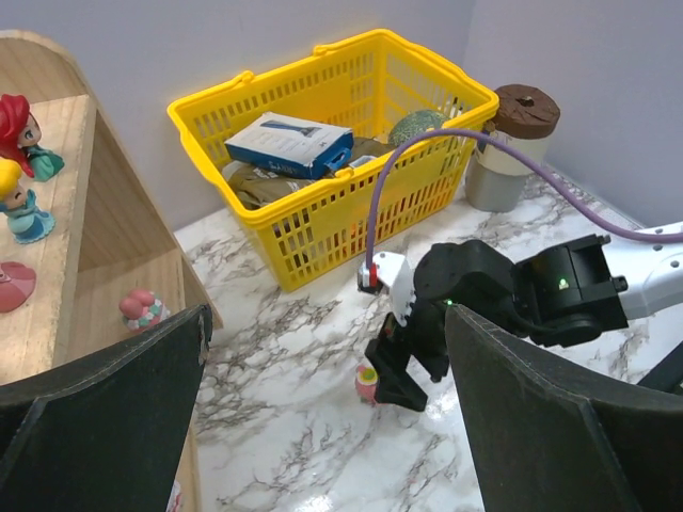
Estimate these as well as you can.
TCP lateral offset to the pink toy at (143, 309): 192 millimetres left
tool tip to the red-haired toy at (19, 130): 253 millimetres
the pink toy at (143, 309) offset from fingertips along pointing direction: 145 millimetres
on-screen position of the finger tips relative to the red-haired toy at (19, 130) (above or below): below
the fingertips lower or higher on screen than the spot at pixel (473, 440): higher
